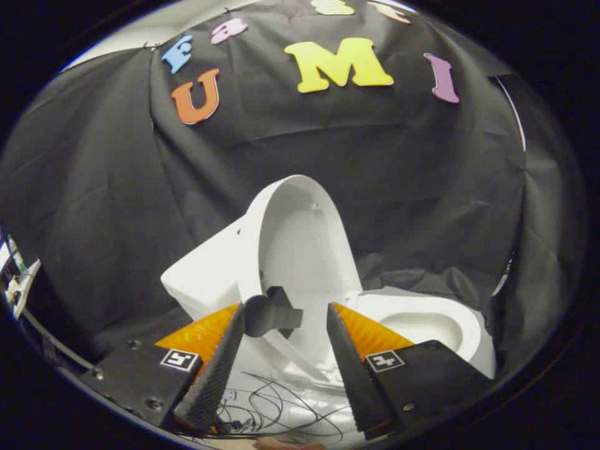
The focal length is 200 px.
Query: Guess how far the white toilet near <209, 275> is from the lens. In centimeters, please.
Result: 21.5
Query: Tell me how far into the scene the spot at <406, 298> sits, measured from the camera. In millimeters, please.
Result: 449
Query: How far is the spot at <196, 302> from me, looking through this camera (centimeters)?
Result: 18.4
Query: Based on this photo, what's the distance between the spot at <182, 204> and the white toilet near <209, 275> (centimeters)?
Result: 98.6
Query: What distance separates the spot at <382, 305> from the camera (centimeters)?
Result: 45.4
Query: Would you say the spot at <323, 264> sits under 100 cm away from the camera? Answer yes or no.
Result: Yes.
